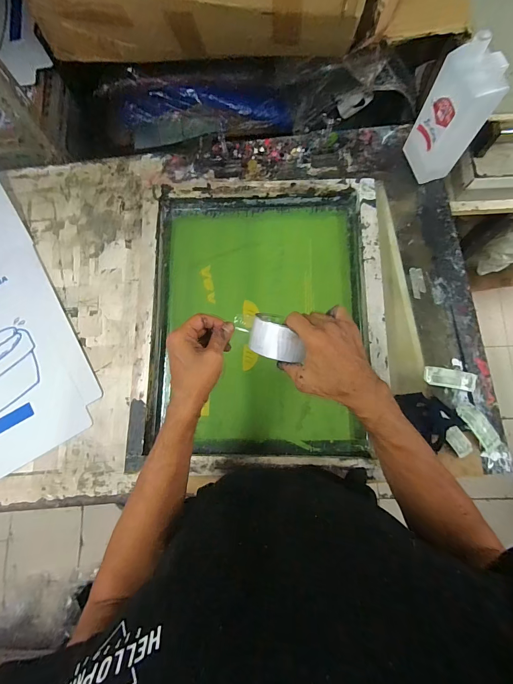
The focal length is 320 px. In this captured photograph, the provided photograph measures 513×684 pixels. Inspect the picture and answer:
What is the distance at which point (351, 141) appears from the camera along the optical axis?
680 millimetres

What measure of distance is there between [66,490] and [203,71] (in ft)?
3.245

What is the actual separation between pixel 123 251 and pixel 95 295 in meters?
0.107

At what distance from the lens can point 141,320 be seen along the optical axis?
0.591 metres

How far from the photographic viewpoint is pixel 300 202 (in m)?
0.636

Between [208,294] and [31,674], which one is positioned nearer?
[31,674]

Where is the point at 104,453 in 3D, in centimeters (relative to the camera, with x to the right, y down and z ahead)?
(-27.9, 20.5, 58.9)

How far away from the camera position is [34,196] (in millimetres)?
697

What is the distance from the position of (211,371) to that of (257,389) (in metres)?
0.220

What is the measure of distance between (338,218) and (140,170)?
43.8cm

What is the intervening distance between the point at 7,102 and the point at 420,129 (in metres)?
0.761

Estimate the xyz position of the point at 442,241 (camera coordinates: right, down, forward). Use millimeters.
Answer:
(358, -194, 619)

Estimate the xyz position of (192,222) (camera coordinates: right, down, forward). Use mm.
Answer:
(-134, -249, 673)

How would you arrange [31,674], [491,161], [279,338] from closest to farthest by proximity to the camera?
[31,674]
[279,338]
[491,161]

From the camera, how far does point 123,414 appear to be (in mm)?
601

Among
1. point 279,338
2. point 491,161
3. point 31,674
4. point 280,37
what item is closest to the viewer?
point 31,674

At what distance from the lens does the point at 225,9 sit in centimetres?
47.9

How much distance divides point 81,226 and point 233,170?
0.343m

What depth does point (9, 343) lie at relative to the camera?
2.075 feet

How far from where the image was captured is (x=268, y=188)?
0.629 metres

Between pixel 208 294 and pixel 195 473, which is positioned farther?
pixel 208 294

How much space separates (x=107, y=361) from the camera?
2.044 ft

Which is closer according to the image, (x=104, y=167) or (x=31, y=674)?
(x=31, y=674)
